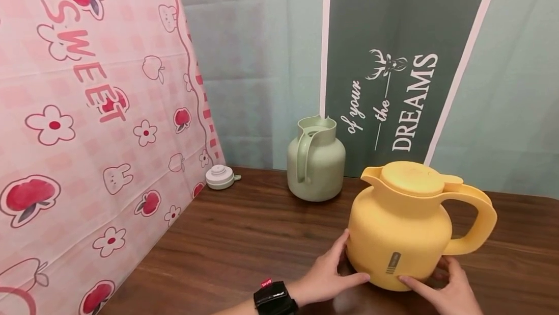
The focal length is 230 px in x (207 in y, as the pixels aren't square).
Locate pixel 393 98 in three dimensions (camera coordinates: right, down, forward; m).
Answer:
(0.296, -0.170, 0.607)

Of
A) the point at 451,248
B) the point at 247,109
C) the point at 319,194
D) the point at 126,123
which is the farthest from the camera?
the point at 247,109

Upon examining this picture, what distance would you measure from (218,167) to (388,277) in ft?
1.751

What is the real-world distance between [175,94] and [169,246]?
41.4 cm

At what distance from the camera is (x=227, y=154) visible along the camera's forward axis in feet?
2.736

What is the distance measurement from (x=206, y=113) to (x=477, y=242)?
70.4cm

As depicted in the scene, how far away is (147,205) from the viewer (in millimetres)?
548

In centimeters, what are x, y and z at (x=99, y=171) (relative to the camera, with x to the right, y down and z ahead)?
(-32.8, 2.8, 42.1)

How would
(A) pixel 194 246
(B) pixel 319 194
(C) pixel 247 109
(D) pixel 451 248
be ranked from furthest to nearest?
(C) pixel 247 109 > (B) pixel 319 194 > (A) pixel 194 246 > (D) pixel 451 248

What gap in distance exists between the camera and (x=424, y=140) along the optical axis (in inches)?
25.90

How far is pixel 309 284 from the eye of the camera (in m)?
0.377

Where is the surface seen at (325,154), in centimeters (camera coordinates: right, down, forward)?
(11.5, -0.9, 58.9)

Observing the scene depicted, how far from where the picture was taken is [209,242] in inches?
22.55

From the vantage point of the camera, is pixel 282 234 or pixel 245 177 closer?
pixel 282 234

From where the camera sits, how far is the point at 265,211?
2.151ft

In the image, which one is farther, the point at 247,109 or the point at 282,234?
the point at 247,109

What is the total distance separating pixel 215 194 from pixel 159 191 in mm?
187

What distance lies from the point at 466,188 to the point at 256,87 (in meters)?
0.531

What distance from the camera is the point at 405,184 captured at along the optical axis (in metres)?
0.357

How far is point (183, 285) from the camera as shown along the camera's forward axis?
1.589ft

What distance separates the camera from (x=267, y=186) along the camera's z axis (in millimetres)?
761

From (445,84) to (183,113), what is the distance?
2.173ft
